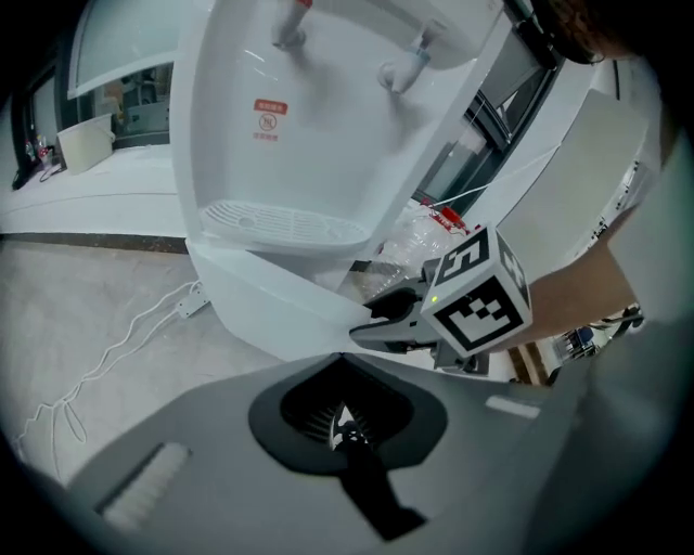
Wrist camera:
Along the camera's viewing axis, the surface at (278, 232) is 0.189 m out.
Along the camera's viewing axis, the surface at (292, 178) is 0.184 m out.
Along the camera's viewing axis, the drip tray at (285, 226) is 0.198 m out.
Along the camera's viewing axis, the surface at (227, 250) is 0.204 m out.
